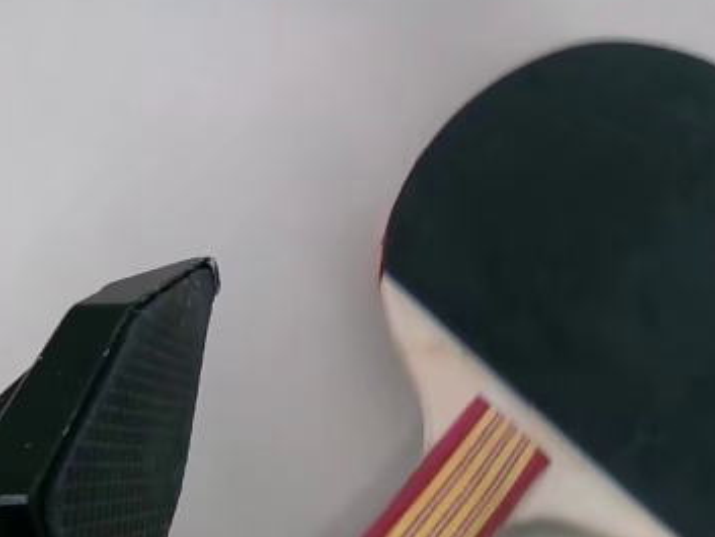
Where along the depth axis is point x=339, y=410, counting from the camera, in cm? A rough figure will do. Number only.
23
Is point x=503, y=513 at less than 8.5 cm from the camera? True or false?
false
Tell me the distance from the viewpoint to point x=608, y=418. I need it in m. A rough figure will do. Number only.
0.20
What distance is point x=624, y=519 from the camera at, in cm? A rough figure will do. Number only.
19
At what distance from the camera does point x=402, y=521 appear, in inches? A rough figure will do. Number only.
7
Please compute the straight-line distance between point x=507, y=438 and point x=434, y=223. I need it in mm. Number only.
58
